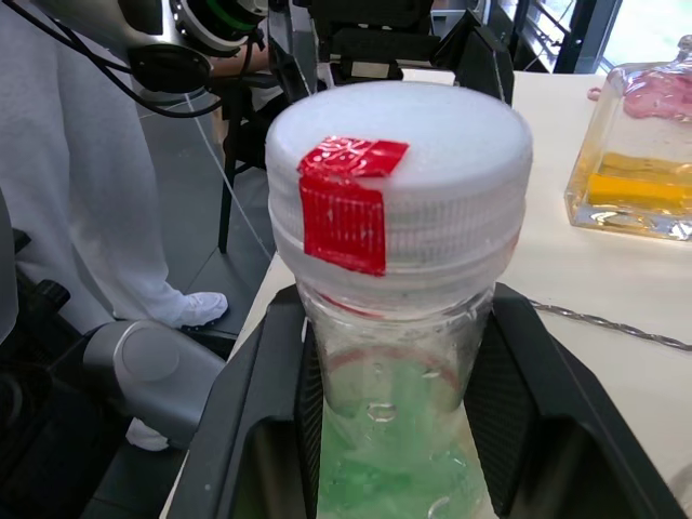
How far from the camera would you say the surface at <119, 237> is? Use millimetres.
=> About 942mm from the camera.
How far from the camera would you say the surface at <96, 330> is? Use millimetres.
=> About 418mm from the camera.
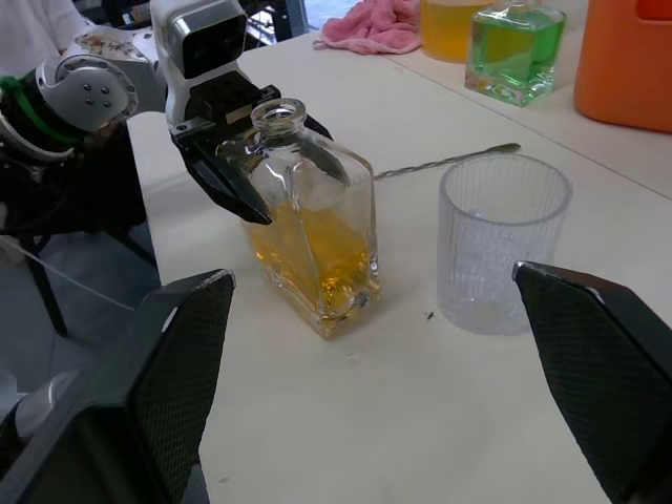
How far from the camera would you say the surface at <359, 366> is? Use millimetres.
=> About 256mm from the camera.
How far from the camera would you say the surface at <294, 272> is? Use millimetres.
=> About 261mm from the camera.
